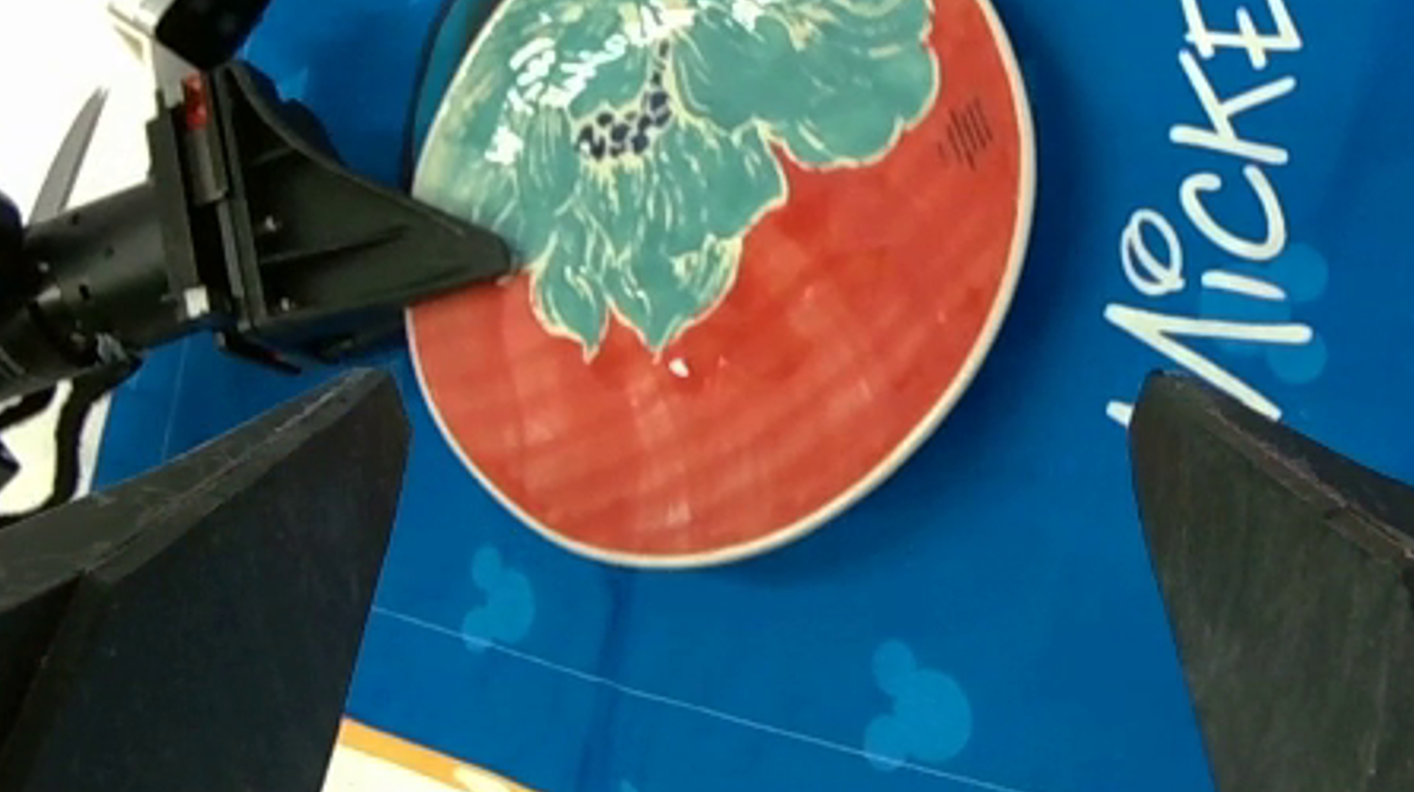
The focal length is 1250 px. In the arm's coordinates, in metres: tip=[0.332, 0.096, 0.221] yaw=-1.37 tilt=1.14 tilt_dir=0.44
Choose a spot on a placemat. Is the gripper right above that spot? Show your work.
Placemat: pixel (1406, 258)
Going straight down, the gripper lands at: (1145, 457)
Gap right in the image ≈ 0.068 m
Gap up in the image ≈ 0.047 m
Image right, in the arm's axes = (cos(yaw), sin(yaw)) = (cos(-1.37), sin(-1.37)) = (0.199, -0.980)
Image up, in the arm's axes = (-sin(yaw), cos(yaw)) = (0.980, 0.199)
Move = gap right · image right + gap up · image up = 0.068 · (0.199, -0.980) + 0.047 · (0.980, 0.199) = (0.060, -0.057) m
Target = tip + move = (0.332, 0.096) + (0.060, -0.057) = (0.392, 0.039) m
Distance to move = √(0.060² + (-0.057)²) = 0.083 m
Lined up (within 0.02 m)? 0.083 ≥ 0.02, so no
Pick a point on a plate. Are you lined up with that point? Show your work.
Plate: pixel (771, 213)
Going straight down, the gripper lands at: (1145, 457)
Gap right in the image ≈ -0.106 m
Gap up in the image ≈ 0.077 m
Image right, in the arm's axes = (cos(yaw), sin(yaw)) = (cos(-1.37), sin(-1.37)) = (0.199, -0.980)
Image up, in the arm's axes = (-sin(yaw), cos(yaw)) = (0.980, 0.199)
Move = gap right · image right + gap up · image up = -0.106 · (0.199, -0.980) + 0.077 · (0.980, 0.199) = (0.054, 0.119) m
Target = tip + move = (0.332, 0.096) + (0.054, 0.119) = (0.386, 0.215) m
Distance to move = √(0.054² + 0.119²) = 0.131 m
Lined up (within 0.02 m)? 0.131 ≥ 0.02, so no
